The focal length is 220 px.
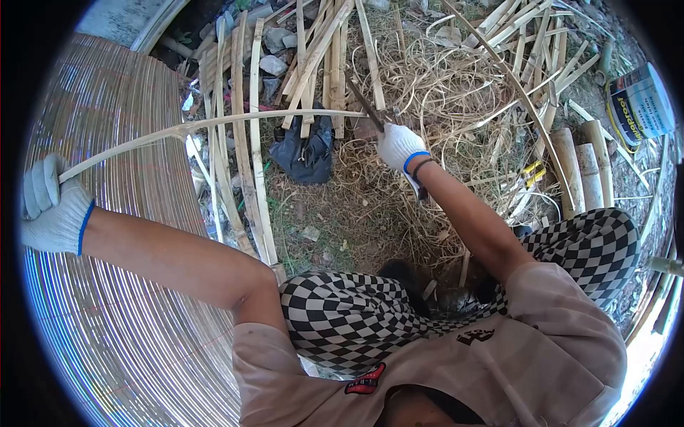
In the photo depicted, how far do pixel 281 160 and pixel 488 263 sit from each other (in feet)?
1.952

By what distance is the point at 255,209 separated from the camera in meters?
0.650

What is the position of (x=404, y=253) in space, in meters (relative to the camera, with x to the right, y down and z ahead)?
(0.135, 0.119, 0.602)

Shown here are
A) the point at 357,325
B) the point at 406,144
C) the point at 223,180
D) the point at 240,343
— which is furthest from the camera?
the point at 223,180

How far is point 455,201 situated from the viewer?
349 millimetres

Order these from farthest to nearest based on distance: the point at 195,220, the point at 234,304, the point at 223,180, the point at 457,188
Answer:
1. the point at 223,180
2. the point at 195,220
3. the point at 457,188
4. the point at 234,304

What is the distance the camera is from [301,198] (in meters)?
0.649

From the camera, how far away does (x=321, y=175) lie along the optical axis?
24.02 inches

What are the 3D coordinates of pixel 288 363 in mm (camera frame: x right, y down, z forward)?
(-80, 178, 201)

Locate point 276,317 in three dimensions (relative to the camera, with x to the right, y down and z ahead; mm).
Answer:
(-105, 139, 250)

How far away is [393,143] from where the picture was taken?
42.0 centimetres

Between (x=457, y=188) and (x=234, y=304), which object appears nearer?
(x=234, y=304)

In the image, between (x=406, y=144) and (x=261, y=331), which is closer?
(x=261, y=331)

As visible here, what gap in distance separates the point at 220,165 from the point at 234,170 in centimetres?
6.9

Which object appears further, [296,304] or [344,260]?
[344,260]

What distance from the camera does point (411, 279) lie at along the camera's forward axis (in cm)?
58.6

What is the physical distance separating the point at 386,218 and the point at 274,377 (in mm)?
487

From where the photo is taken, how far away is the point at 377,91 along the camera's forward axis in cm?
54.0

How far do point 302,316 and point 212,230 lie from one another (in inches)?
29.25

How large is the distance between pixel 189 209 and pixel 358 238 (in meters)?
0.564

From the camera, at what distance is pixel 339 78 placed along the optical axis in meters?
0.585

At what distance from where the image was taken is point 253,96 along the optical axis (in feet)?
2.071

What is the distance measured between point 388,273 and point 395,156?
0.340 m
